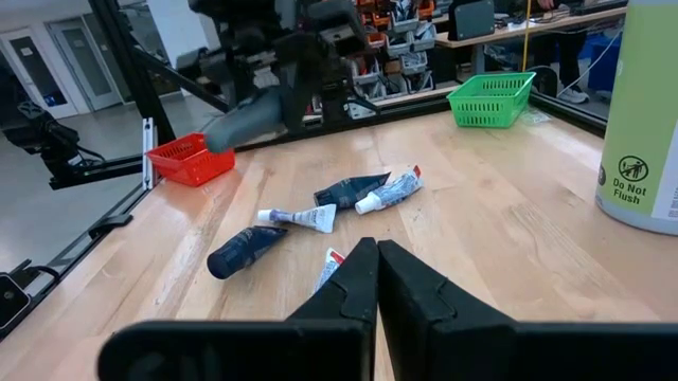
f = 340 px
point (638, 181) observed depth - 289 millimetres
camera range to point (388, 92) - 2358 millimetres
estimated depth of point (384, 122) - 715 millimetres
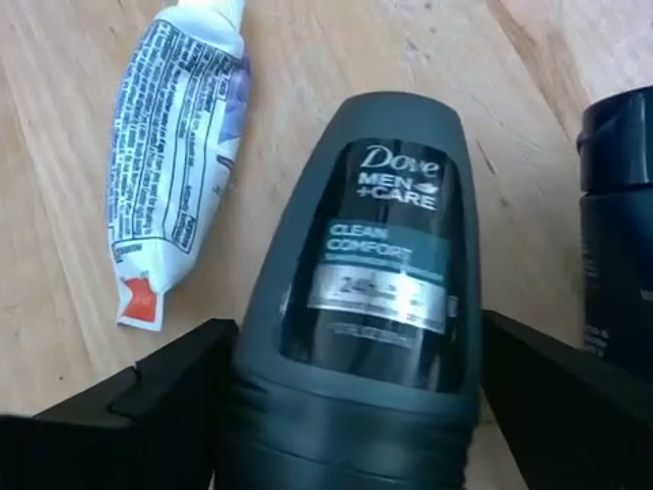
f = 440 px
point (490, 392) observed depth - 99 millimetres
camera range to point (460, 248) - 88 millimetres
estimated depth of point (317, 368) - 75 millimetres
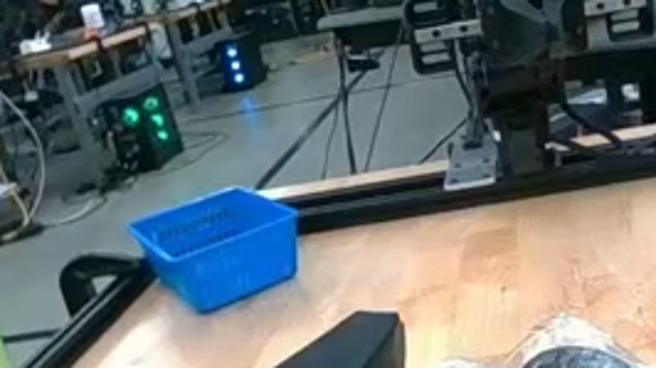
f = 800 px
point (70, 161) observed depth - 4616 millimetres
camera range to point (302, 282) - 703 millimetres
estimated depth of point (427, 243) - 714 millimetres
